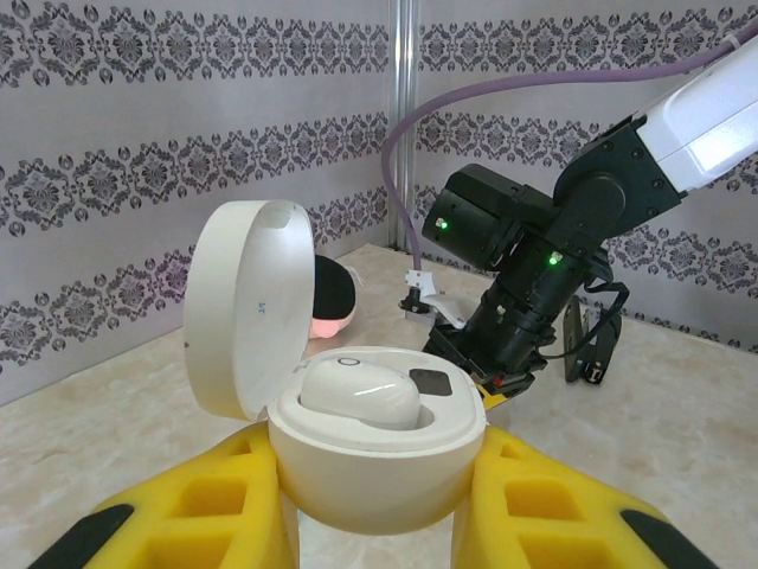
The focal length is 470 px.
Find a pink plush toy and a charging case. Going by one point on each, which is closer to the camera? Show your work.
Pink plush toy: at (335, 287), depth ≈ 57.2 cm
Charging case: at (359, 477), depth ≈ 6.8 cm
Comparison: 6.8 < 57.2
Answer: charging case
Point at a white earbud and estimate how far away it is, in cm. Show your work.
Location: (372, 394)
Opposite edges: (305, 377), (419, 406)
Span in pixels = sqrt((419 - 305)^2 + (406 - 377)^2) = 118 px
True span ≈ 2.0 cm
Distance = focal length * true span / span in pixels = 470 * 2.0 / 118 = 8.0 cm
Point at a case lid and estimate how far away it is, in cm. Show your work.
Location: (249, 296)
Opposite edges: (242, 417), (254, 202)
Span in pixels = sqrt((254 - 242)^2 + (417 - 202)^2) = 215 px
True span ≈ 3.6 cm
Distance = focal length * true span / span in pixels = 470 * 3.6 / 215 = 7.9 cm
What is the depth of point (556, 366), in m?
0.537
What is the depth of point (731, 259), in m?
0.606
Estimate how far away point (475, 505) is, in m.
0.064
